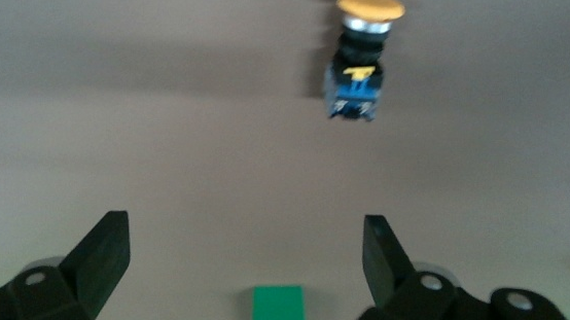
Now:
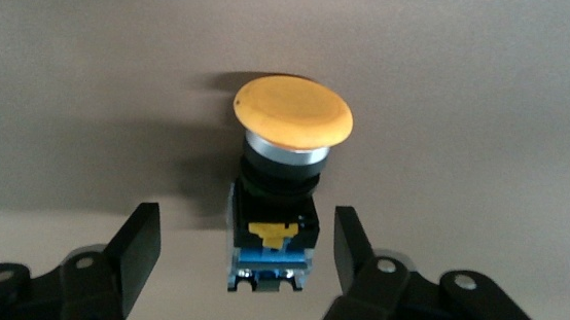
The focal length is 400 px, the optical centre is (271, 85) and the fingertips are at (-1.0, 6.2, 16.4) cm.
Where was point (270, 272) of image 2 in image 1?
[354, 106]
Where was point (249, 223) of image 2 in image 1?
[343, 70]
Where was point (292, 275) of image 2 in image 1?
[367, 110]
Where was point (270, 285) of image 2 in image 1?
[355, 114]
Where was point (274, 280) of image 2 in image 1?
[356, 113]
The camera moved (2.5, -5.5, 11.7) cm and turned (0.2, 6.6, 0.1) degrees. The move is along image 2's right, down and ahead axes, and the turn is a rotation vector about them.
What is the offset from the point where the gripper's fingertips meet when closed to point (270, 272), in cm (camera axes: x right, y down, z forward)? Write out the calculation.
Same point in image 1: (354, 106)
Lens distortion: small
With the camera's turn undone = (354, 106) rotated by (-0.2, -6.6, -0.1) degrees = (307, 107)
Shift in y = 107 - 272 = -165 px
Pixels from centre = 107 - 85 = 22 px
Depth = (focal length * move down - pixels from centre * move ahead) / shift = (400 * (-5.5) - 22 * 11.7) / (-165) = (-2200 - 257.4) / (-165) = -2457.4 / (-165) = 14.9 cm
Right of the camera = (x - centre x) * depth / focal length = (270 - 271) * 14.9 / 400 = 0.0 cm
Down from the camera = (y - centre y) * depth / focal length = (272 - 85) * 14.9 / 400 = 7.0 cm
From the fingertips = (right, down, depth) - fingertips = (0.0, 7.0, 14.9) - (-1.0, 6.2, 16.4) = (1.0, 0.8, -1.5) cm
If I closed now, would that point be between the fingertips? yes
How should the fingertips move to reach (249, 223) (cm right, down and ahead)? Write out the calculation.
Same point in image 1: (343, 70)
Lens distortion: small
With the camera's turn undone = (343, 70) rotated by (-0.2, -6.6, -0.1) degrees = (296, 72)
Shift in y = 72 - 223 = -151 px
Pixels from centre = 72 - 85 = -13 px
Depth = (focal length * move down - pixels from centre * move ahead) / shift = (400 * (-5.5) - (-13) * 11.7) / (-151) = (-2200 - (-152.1)) / (-151) = -2047.9 / (-151) = 13.6 cm
Right of the camera = (x - centre x) * depth / focal length = (249 - 271) * 13.6 / 400 = -0.7 cm
Down from the camera = (y - centre y) * depth / focal length = (223 - 85) * 13.6 / 400 = 4.7 cm
From the fingertips = (right, down, depth) - fingertips = (-0.7, 4.7, 13.6) - (-1.0, 6.2, 16.4) = (0.3, -1.5, -2.8) cm
If I closed now, would that point be between the fingertips? maybe
